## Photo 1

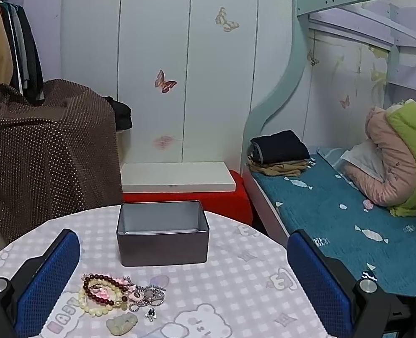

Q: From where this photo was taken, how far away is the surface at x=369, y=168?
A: Somewhere near 123.2 cm.
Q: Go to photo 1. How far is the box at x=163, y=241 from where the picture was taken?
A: It's 38.1 cm away.
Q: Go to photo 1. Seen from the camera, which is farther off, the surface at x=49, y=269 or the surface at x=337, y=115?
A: That would be the surface at x=337, y=115.
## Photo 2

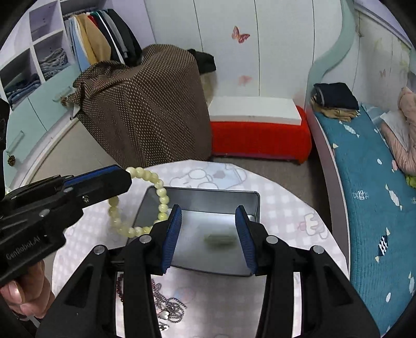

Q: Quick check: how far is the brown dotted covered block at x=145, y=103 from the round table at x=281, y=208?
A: Best guess: 52.7 cm.
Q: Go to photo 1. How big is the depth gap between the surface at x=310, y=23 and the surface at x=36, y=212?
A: 54.9 cm more distance.
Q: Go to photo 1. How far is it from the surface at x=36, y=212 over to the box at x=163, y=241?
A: 68.5 cm
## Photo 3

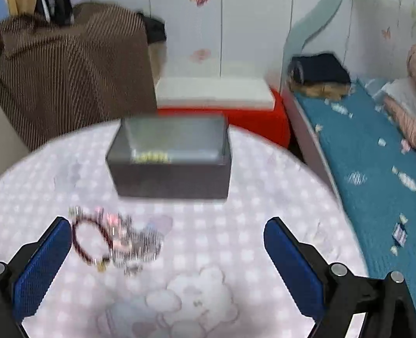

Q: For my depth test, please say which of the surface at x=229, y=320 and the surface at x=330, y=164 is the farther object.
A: The surface at x=330, y=164 is deeper.
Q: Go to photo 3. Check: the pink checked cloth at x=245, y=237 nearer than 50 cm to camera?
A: Yes
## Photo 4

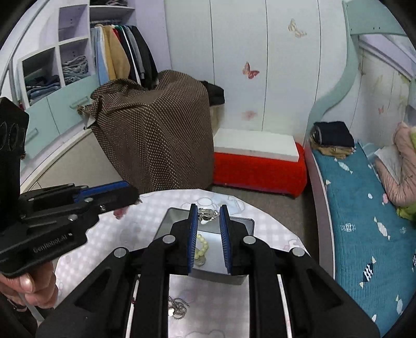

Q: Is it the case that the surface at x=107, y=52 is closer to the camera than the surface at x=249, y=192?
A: Yes
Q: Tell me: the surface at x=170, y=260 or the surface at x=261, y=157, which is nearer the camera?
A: The surface at x=170, y=260.
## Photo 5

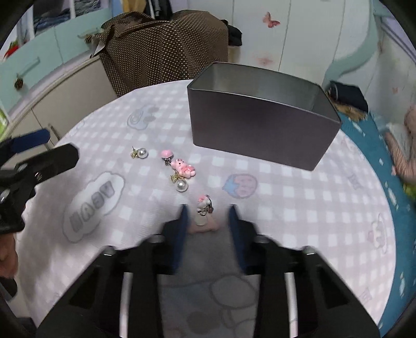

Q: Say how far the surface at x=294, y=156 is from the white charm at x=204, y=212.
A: Around 10.4 cm, point to point.
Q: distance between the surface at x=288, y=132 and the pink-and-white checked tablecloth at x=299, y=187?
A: The distance is about 5.7 cm.
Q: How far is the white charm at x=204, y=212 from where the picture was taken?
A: Roughly 12.8 cm.
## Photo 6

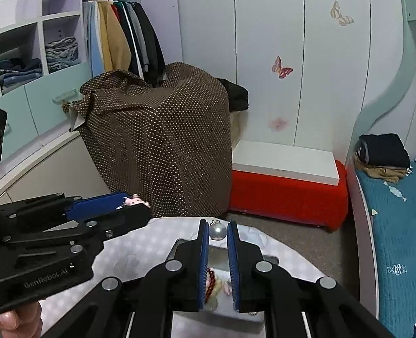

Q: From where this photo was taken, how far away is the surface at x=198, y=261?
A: Close to 8.3 cm.
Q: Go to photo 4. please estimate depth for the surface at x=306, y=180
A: Looks like 100.9 cm.
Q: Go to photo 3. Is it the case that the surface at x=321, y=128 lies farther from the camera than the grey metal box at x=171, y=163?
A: Yes
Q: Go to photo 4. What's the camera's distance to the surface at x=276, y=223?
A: The surface at x=276, y=223 sits about 29.0 cm away.
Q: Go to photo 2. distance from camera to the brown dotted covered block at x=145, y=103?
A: About 50.9 cm.
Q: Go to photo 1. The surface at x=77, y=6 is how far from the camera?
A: It's roughly 113.2 cm from the lens.
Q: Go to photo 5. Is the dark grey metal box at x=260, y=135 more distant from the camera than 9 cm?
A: Yes
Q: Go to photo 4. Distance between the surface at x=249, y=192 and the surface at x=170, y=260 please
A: Just about 126.3 cm.
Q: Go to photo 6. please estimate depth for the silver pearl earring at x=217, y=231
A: It's 12.4 cm away.
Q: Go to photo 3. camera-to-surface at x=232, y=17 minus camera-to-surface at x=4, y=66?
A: Roughly 55.5 cm farther from the camera.
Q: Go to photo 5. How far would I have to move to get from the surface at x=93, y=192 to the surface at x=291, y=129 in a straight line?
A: About 20.6 cm apart.
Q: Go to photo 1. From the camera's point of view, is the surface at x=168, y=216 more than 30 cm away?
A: Yes
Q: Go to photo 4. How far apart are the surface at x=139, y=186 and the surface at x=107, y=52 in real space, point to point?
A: They're about 88.3 cm apart.
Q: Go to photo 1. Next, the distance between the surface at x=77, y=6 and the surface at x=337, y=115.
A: Approximately 181.2 cm.
